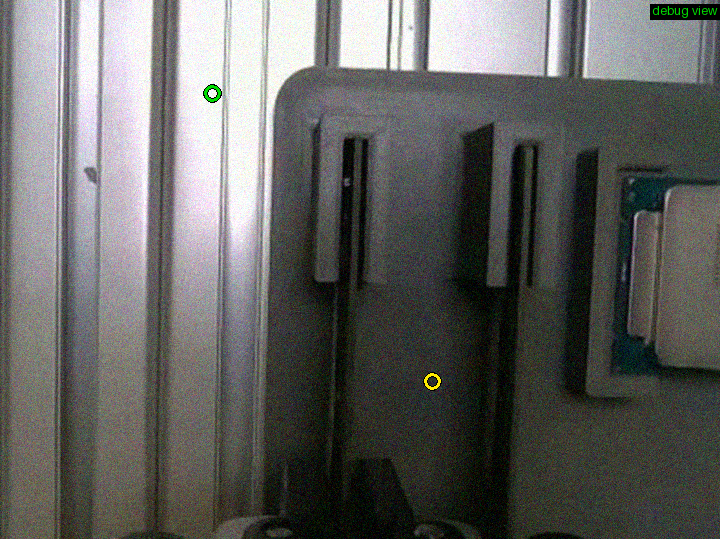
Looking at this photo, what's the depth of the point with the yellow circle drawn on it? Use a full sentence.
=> The point with the yellow circle drawn on it has a depth from the camera of 177 millimeters.
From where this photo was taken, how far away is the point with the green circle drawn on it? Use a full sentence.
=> The depth at the point with the green circle drawn on it is 175 millimeters.
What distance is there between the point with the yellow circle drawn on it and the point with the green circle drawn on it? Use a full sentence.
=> The vector from the point with the yellow circle drawn on it to the point with the green circle drawn on it has a length of 89 millimeters.
